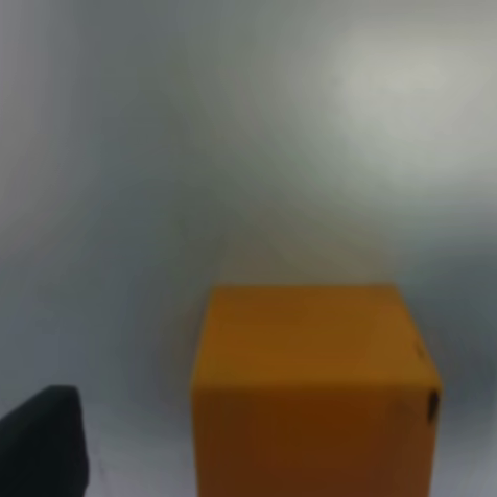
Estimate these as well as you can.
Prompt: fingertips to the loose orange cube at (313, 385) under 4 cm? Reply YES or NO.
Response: YES

